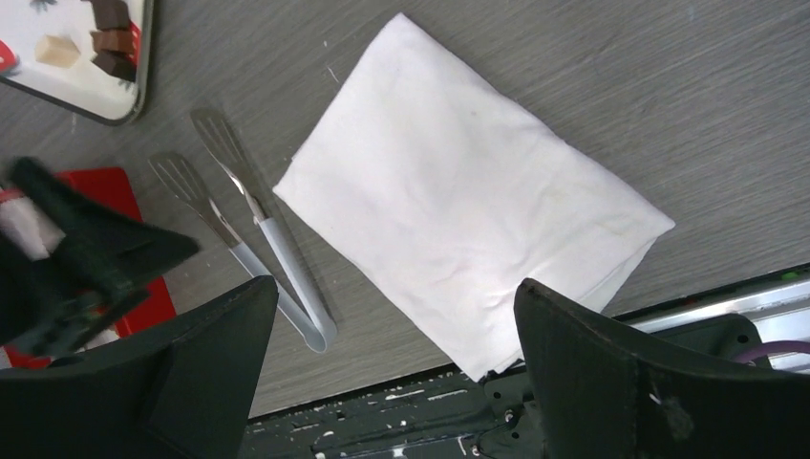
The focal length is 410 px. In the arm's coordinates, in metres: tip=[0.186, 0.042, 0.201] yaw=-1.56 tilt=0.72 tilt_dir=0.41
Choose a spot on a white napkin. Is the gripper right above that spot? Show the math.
White napkin: at (434, 182)
Going straight down, the gripper lands at: (468, 211)
Gap right in the image ≈ -0.026 m
Gap up in the image ≈ 0.020 m
Image right, in the arm's axes = (cos(yaw), sin(yaw)) = (cos(-1.56), sin(-1.56)) = (0.011, -1.000)
Image up, in the arm's axes = (-sin(yaw), cos(yaw)) = (1.000, 0.011)
Move = gap right × image right + gap up × image up = -0.026 × (0.011, -1.000) + 0.020 × (1.000, 0.011) = (0.020, 0.026) m
Target = tip + move = (0.186, 0.042) + (0.020, 0.026) = (0.206, 0.068) m
Length of the move = √(0.020² + 0.026²) = 0.033 m
Lined up (within 0.02 m)? 0.033 ≥ 0.02, so no
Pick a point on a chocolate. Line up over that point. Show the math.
Chocolate: at (111, 61)
Going straight down, the gripper lands at: (468, 211)
Gap right in the image ≈ -0.324 m
Gap up in the image ≈ 0.123 m
Image right, in the arm's axes = (cos(yaw), sin(yaw)) = (cos(-1.56), sin(-1.56)) = (0.011, -1.000)
Image up, in the arm's axes = (-sin(yaw), cos(yaw)) = (1.000, 0.011)
Move = gap right × image right + gap up × image up = -0.324 × (0.011, -1.000) + 0.123 × (1.000, 0.011) = (0.119, 0.325) m
Target = tip + move = (0.186, 0.042) + (0.119, 0.325) = (0.305, 0.367) m
Length of the move = √(0.119² + 0.325²) = 0.346 m
Already lined up (within 0.02 m)? 0.346 ≥ 0.02, so no
